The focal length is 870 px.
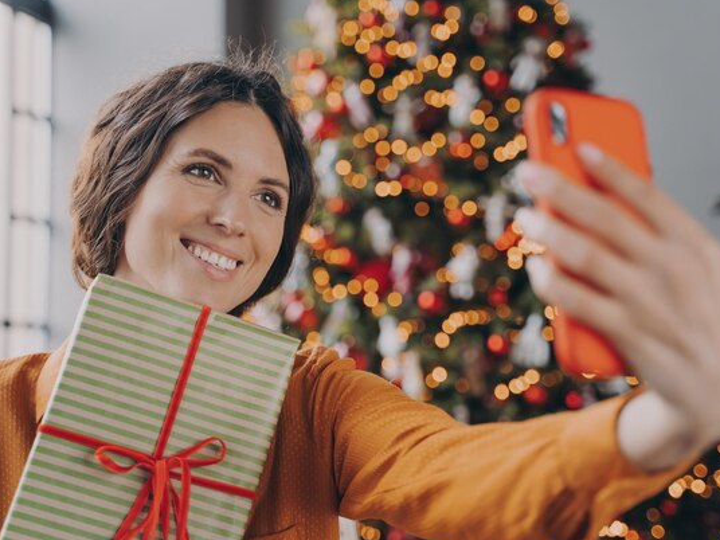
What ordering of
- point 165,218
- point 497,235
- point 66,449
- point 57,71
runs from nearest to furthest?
point 66,449 < point 165,218 < point 497,235 < point 57,71

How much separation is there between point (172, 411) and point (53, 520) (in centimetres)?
16

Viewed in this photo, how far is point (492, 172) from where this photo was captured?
2938mm

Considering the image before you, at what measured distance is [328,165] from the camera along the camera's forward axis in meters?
3.18

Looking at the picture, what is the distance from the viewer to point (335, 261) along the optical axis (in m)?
3.12

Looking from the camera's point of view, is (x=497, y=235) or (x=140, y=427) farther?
(x=497, y=235)

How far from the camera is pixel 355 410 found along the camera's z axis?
1054 mm

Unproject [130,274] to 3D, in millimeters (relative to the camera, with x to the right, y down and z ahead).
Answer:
(-346, 7, 1313)

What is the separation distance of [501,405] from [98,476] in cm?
209

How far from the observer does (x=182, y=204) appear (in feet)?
4.02

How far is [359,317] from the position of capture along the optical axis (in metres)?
3.11

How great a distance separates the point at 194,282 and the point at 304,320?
6.44 ft

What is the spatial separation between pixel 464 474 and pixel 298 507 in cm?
41

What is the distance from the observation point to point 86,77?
413 centimetres

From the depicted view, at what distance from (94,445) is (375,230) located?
7.33ft

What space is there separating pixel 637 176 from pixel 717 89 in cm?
335

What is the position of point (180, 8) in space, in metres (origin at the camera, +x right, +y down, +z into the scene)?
(-0.84, -1.22, 4.07)

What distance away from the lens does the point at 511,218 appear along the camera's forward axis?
289 centimetres

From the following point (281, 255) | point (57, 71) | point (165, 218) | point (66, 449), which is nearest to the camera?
point (66, 449)

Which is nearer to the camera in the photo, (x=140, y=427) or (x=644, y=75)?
(x=140, y=427)

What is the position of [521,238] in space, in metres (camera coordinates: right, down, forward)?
(0.53, -0.10, 2.88)

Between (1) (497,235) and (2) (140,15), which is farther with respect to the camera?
(2) (140,15)

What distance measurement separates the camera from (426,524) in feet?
2.75
